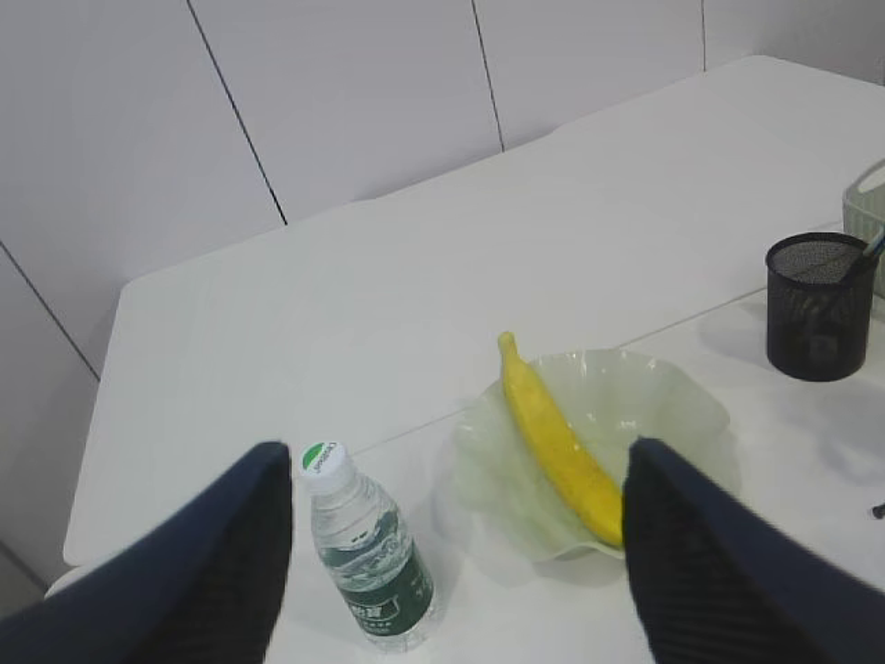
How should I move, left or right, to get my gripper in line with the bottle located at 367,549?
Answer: left
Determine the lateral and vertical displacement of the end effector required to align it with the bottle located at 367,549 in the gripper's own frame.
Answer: left by 2.0 in and down by 8.6 in
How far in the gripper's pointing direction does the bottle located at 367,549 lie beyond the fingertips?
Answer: around 9.5 in
